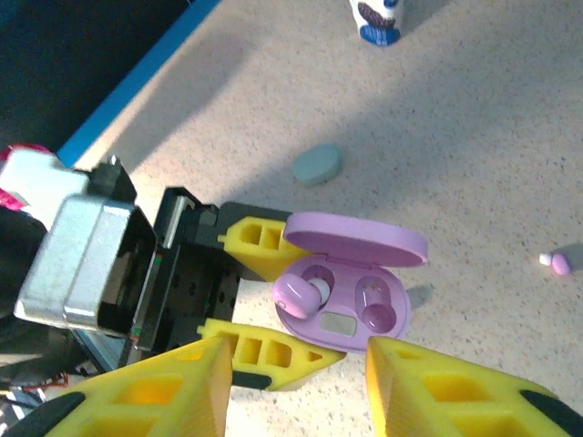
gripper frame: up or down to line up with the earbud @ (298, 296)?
Down.
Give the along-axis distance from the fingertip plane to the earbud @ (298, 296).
5.1 cm.
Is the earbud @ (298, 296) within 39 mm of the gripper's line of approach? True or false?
True.
